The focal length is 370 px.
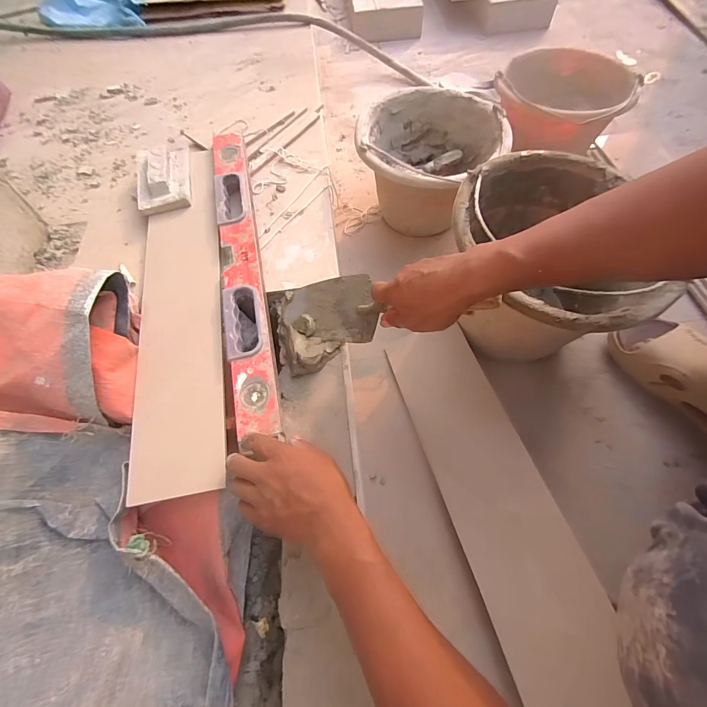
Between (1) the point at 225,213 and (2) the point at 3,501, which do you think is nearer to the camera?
(2) the point at 3,501

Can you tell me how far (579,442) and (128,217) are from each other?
78.5 centimetres

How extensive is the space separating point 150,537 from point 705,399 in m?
0.721

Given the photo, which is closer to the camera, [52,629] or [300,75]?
[52,629]

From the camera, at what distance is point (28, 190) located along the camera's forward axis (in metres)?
0.663

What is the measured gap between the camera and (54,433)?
44.8 centimetres

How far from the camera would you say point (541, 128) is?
0.660m

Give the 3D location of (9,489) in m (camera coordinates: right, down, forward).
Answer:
(-0.386, 0.152, 0.410)

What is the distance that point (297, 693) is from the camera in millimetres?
340

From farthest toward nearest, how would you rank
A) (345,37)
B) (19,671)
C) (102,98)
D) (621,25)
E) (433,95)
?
(621,25)
(345,37)
(102,98)
(433,95)
(19,671)

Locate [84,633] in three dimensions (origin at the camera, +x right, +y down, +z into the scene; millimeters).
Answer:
(-293, 306, 399)

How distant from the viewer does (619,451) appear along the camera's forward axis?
501 mm

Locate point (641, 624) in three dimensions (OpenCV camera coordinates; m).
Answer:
(0.121, 0.114, 0.154)

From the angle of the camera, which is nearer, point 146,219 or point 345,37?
point 146,219

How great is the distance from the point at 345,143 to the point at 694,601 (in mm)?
922

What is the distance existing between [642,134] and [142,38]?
1.184m

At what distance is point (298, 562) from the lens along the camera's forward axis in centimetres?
38.6

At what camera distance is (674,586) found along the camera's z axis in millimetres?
146

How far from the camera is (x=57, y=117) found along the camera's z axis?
2.530 ft

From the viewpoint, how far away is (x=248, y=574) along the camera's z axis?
1.651 ft

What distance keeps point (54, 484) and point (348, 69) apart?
1.079 meters

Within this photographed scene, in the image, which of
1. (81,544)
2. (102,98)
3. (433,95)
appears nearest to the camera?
(81,544)

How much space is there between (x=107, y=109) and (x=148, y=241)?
1.429 ft
